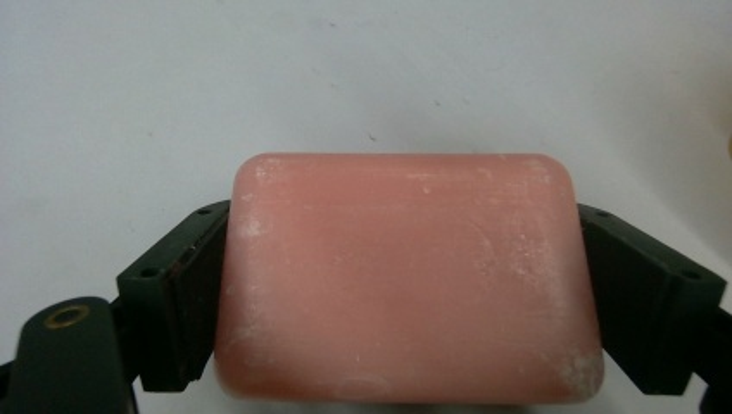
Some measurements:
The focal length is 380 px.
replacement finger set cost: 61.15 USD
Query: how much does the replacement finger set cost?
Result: 61.15 USD
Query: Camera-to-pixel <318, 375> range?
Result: 7 cm.
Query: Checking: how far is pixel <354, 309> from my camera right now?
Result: 7 cm.
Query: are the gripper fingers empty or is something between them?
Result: Something is between them.
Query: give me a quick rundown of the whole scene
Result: A wrist camera looks down at a pale surface with a few small dark specks on it. Black gripper jaws come in from the left and right, with a smooth salmon-coloured block between them. The block has whitish scuffs on its face and near its corners.
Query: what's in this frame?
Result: A pinkish, rounded-corner block that looks like a bar of soap sits between two black gripper fingers over a white surface.
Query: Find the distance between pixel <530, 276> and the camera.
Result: 7 cm.
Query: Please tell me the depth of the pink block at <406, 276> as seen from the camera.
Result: 7 cm.
